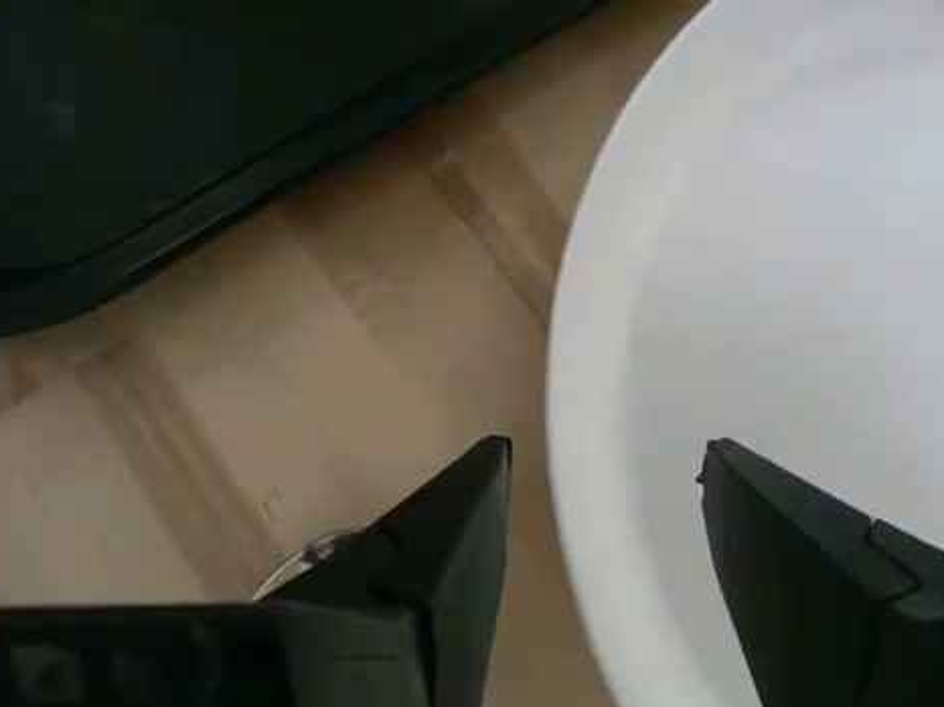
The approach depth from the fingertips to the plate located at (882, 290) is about 0.067 metres.
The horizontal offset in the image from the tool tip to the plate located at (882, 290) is 0.072 metres to the right.
